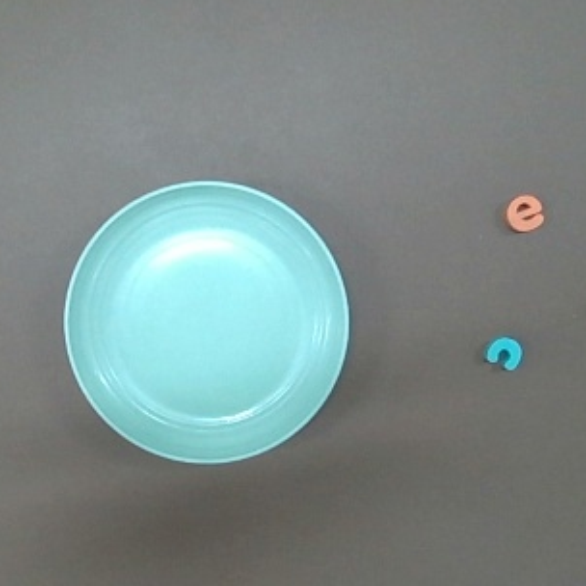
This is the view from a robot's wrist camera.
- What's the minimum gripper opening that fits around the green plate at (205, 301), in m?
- 0.197 m
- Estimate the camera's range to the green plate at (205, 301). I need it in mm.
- It's 536 mm away.
